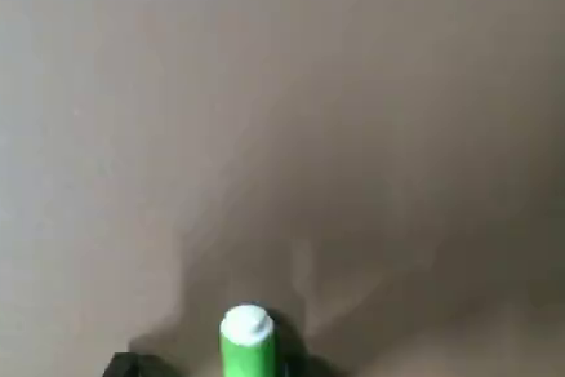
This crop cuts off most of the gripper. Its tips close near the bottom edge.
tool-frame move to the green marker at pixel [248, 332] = 1.1 cm right, 2.0 cm up, 1.5 cm back
